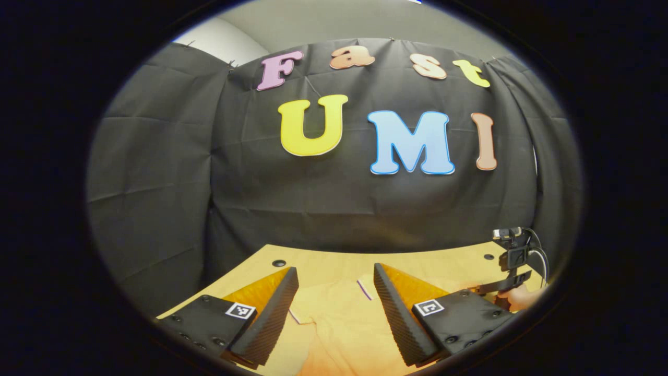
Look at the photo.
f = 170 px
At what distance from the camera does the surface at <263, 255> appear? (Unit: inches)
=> It's roughly 25.6 inches from the lens.
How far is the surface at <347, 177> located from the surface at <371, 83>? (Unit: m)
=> It's about 0.578 meters.
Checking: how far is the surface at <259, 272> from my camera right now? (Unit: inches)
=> The surface at <259, 272> sits about 20.1 inches away.
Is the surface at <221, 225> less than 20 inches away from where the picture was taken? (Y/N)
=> N
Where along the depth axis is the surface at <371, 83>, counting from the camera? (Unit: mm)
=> It's roughly 668 millimeters from the lens.
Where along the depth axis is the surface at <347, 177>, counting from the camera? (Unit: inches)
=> 29.4 inches from the camera.
